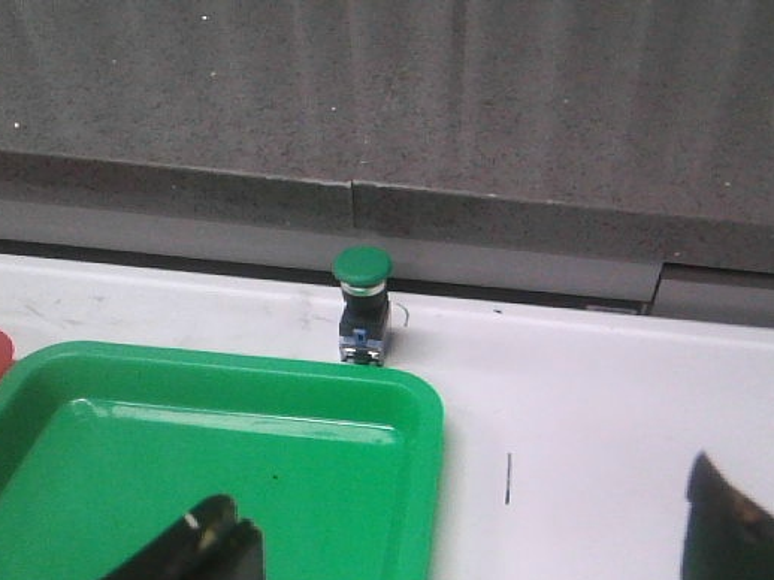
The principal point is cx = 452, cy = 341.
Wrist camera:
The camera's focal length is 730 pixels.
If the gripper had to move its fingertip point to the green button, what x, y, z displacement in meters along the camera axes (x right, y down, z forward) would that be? (-0.062, -0.081, 0.353)
